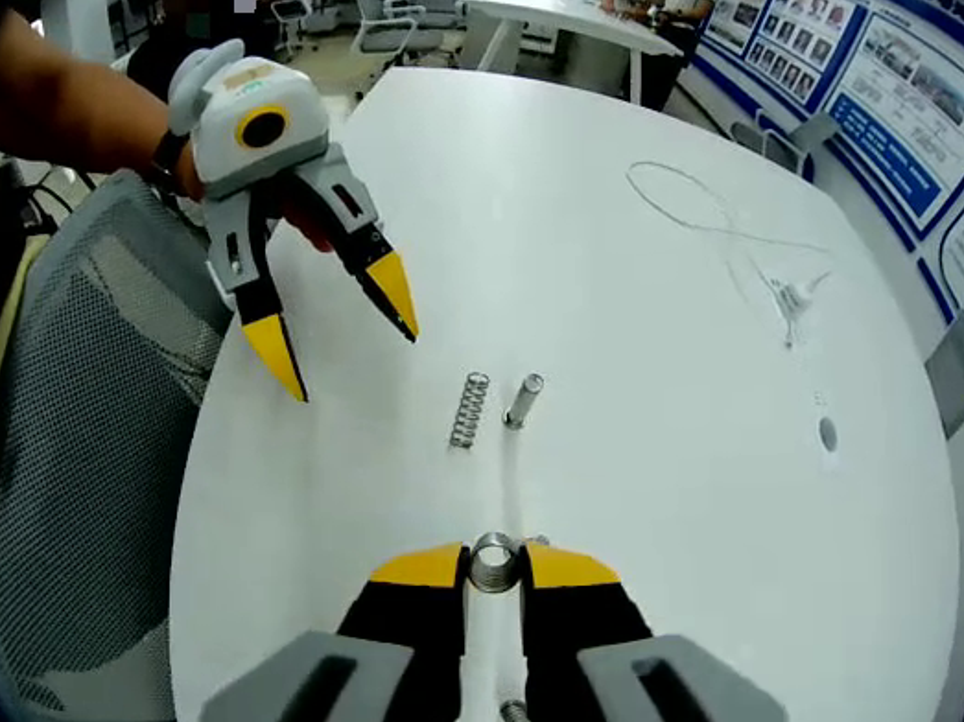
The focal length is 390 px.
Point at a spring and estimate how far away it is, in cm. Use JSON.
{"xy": [474, 395], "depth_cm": 26.3}
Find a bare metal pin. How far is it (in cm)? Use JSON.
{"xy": [515, 419], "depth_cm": 25.6}
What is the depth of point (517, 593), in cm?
21.2
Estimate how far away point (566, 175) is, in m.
0.43
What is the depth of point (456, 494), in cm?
23.8
